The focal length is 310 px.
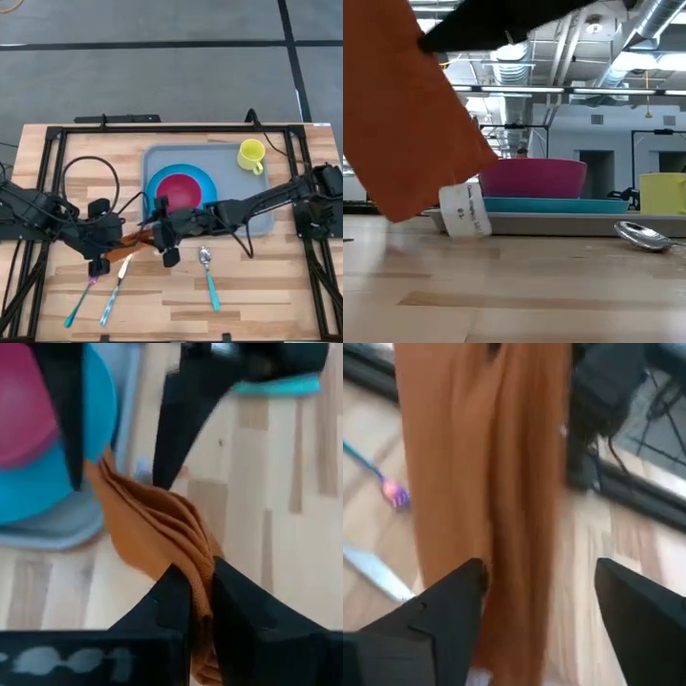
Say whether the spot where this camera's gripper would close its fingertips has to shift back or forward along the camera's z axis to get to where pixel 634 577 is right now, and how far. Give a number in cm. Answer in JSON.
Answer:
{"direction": "back", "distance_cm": 2.1}

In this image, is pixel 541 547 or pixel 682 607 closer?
pixel 682 607

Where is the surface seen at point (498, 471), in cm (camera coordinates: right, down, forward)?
(-0.5, -1.5, 10.7)

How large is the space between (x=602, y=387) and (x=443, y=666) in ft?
1.214

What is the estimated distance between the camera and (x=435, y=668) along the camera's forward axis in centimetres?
6.0

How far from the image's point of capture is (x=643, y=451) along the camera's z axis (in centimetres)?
280.0

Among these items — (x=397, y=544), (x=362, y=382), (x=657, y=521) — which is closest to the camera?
(x=397, y=544)

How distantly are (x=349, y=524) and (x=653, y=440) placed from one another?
10.557 ft

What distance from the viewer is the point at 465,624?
0.080m

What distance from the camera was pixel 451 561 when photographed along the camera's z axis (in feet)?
0.439

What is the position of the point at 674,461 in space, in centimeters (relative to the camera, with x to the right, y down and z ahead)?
(149.3, -49.5, 290.5)

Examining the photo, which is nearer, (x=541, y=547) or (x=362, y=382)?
(x=541, y=547)

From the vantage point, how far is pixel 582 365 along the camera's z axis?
1.199ft

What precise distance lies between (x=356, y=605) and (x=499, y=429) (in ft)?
0.696

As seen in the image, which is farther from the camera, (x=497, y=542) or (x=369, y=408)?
(x=369, y=408)

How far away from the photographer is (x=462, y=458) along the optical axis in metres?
0.113

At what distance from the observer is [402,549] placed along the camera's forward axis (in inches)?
11.46

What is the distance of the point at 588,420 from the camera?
16.11 inches

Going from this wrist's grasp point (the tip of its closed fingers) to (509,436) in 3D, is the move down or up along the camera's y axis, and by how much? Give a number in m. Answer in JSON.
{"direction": "up", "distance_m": 0.045}

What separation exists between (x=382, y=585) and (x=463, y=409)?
0.205 metres

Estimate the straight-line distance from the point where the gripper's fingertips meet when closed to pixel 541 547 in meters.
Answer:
0.008

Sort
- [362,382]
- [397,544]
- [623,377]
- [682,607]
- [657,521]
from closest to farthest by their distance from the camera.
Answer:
[682,607], [397,544], [623,377], [362,382], [657,521]

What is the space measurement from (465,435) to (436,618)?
68 mm

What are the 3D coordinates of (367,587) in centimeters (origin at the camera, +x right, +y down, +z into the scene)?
(-12.4, 6.1, 25.6)

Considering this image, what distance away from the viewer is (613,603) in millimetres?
90

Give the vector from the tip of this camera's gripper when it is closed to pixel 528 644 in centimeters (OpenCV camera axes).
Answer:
(-0.3, 3.4, 1.8)

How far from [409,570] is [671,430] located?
3.747m
